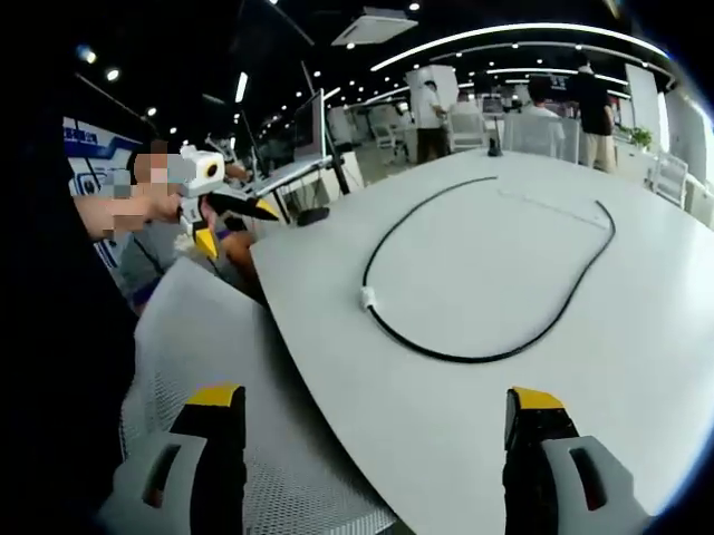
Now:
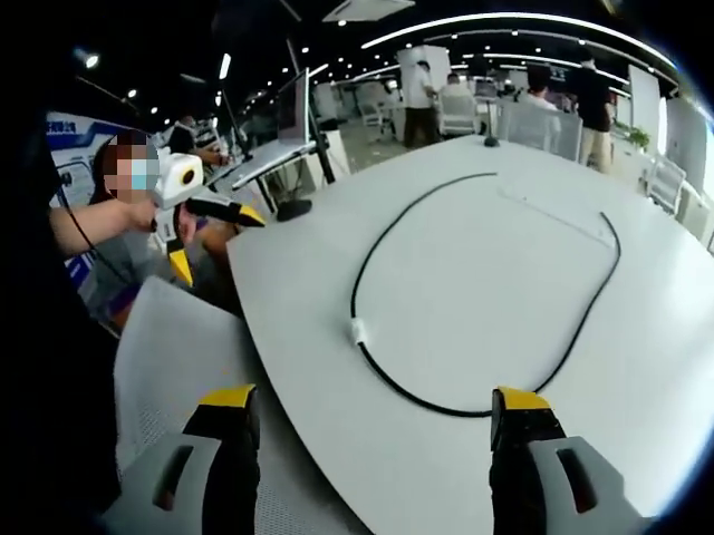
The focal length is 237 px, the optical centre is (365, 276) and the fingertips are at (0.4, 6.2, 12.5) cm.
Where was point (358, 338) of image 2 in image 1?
[368, 302]
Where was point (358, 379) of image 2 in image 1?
[368, 336]
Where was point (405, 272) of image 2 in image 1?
[412, 255]
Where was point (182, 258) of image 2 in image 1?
[207, 235]
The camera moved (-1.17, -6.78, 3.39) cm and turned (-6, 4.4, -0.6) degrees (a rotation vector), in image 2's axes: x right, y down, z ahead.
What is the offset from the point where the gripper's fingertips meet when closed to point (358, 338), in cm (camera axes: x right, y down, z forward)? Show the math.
In image 1: (368, 302)
Lens distortion: small
Without the rotation = (368, 302) rotated by (6, -4.4, 0.6) degrees = (350, 277)
Shift in y = 277 - 338 = -61 px
Pixels from centre = 277 - 276 = 1 px
Depth = (focal length * move down - pixels from centre * move ahead) / shift = (237 * (-6.78) - 1 * 3.39) / (-61) = (-1606.86 - 3.39) / (-61) = -1610.25 / (-61) = 26.4 cm
Right of the camera ~ -0.8 cm
Down from the camera ~ 7.1 cm
From the fingertips = (right, down, depth) - fingertips = (-0.8, 7.1, 26.4) - (0.4, 6.2, 12.5) = (-1.2, 0.9, 13.9) cm
Would closing now pinch that exact spot? no
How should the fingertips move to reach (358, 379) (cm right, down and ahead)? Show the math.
In image 1: (368, 336)
Lens distortion: too large to triangulate
Estimated depth ~ 23.9 cm
Right of the camera ~ -0.8 cm
Down from the camera ~ 11.1 cm
From the fingertips = (right, down, depth) - fingertips = (-0.8, 11.1, 23.9) - (0.4, 6.2, 12.5) = (-1.2, 4.9, 11.4) cm
Would closing now pinch that exact spot? no
